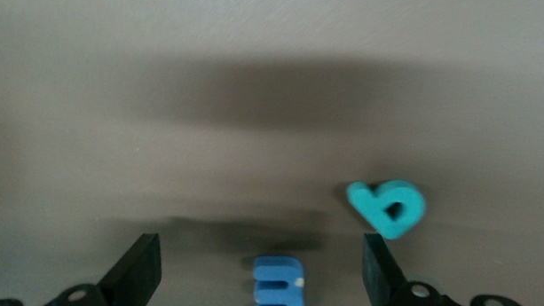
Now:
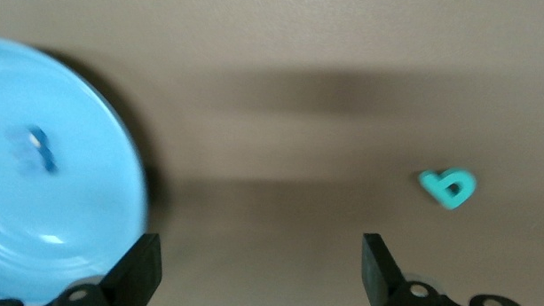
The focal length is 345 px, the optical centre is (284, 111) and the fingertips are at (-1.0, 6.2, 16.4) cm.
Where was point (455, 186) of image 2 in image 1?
[397, 207]
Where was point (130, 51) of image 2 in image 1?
out of view
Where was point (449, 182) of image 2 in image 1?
[388, 201]
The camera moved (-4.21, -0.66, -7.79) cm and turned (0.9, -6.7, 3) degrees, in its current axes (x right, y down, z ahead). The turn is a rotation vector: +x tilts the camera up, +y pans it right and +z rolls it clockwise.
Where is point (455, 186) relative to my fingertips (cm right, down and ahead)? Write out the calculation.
Same point in image 1: (397, 207)
Lens distortion: small
Without the rotation = (397, 207) rotated by (-0.9, 6.7, -3) degrees = (450, 210)
Disparity in y = 210 − 186 = 24 px
Pixels from centre = 210 − 111 = 99 px
Depth = (focal length × move down − pixels from centre × move ahead) / disparity = (345 × (-0.66) − 99 × (-7.79)) / 24 = (-227.7 − (-771.21)) / 24 = 543.51 / 24 = 22.6 cm
Right of the camera = (x − centre x) × depth / focal length = (455 − 284) × 22.6 / 345 = 11.2 cm
Down from the camera = (y − centre y) × depth / focal length = (186 − 111) × 22.6 / 345 = 4.9 cm
Offset = (right, down, depth) − fingertips = (11.2, 4.9, 22.6) − (-1.0, 6.2, 16.4) = (12.2, -1.3, 6.2) cm
Between the fingers? no
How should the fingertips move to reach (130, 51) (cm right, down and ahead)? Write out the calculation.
Same point in image 1: out of view, so can't triangulate
Depth ≈ 23.4 cm
Right of the camera = (x − centre x) × depth / focal length = (130 − 284) × 23.4 / 345 = -10.4 cm
Down from the camera = (y − centre y) × depth / focal length = (51 − 111) × 23.4 / 345 = -4.1 cm
Offset = (right, down, depth) − fingertips = (-10.4, -4.1, 23.4) − (-1.0, 6.2, 16.4) = (-9.4, -10.3, 7.0) cm
Between the fingers? no
